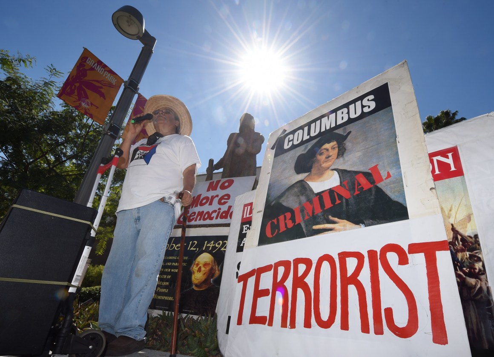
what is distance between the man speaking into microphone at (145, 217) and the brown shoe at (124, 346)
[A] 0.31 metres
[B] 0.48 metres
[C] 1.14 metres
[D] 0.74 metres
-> D
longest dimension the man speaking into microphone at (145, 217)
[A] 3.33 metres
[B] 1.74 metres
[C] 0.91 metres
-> B
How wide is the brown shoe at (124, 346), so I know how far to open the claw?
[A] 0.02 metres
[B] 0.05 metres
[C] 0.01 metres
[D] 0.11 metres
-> D
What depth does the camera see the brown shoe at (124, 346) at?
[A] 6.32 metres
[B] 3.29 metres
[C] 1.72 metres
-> C
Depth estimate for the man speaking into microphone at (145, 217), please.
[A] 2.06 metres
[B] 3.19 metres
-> A
